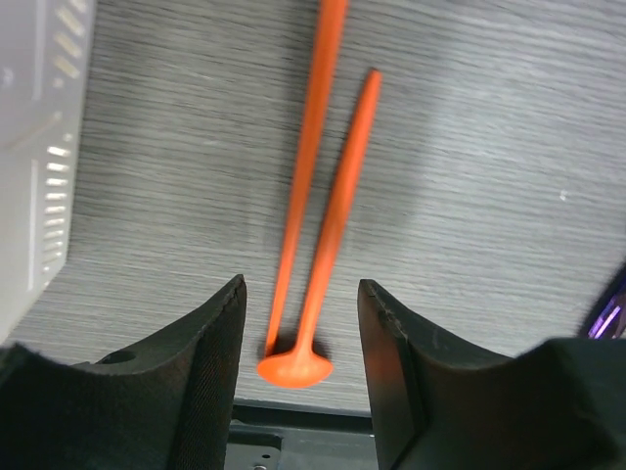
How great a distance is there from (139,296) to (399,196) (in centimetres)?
13.0

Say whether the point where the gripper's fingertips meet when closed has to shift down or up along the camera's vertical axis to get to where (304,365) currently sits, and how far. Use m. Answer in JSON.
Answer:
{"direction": "down", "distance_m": 0.049}

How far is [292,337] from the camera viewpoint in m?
0.201

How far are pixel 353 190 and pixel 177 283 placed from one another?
0.309 ft

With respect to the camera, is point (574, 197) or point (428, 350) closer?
point (428, 350)

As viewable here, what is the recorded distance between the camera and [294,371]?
203 mm

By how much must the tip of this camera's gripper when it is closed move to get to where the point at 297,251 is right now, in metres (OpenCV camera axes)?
(-0.004, -0.012, 0.016)

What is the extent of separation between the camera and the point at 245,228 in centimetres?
15.8

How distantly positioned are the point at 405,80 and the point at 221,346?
97 millimetres

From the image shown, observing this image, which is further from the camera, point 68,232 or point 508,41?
point 68,232

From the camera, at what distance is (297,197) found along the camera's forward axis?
0.478 feet

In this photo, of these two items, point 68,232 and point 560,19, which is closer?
point 560,19

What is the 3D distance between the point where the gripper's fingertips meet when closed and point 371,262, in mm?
35

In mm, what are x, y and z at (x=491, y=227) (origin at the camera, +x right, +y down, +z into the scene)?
(72, -4, 156)

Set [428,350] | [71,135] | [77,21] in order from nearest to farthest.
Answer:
1. [428,350]
2. [77,21]
3. [71,135]

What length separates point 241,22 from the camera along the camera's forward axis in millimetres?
111

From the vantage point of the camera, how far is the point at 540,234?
0.518 feet

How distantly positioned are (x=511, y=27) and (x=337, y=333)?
14.9 cm

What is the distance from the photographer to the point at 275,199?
0.149 metres

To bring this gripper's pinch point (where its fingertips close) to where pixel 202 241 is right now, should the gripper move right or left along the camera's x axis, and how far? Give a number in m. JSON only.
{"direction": "left", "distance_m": 0.044}

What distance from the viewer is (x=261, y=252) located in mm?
166

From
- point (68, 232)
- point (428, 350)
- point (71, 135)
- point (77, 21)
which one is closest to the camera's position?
point (428, 350)

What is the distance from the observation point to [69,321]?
0.197 m

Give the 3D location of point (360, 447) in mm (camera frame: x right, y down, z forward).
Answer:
(34, 154, 279)

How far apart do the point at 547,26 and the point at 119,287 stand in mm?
194

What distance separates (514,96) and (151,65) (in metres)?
0.116

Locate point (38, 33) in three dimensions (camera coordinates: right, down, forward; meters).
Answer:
(-0.065, -0.048, 0.089)
